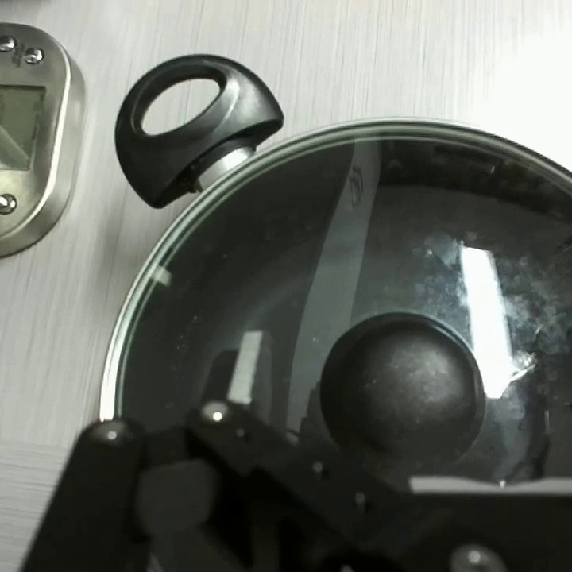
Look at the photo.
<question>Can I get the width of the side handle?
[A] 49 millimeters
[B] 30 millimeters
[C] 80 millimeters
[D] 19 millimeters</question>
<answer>[C]</answer>
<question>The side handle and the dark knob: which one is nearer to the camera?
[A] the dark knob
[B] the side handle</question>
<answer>[A]</answer>
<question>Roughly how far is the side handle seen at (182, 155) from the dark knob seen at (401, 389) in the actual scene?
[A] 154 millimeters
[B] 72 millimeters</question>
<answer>[A]</answer>
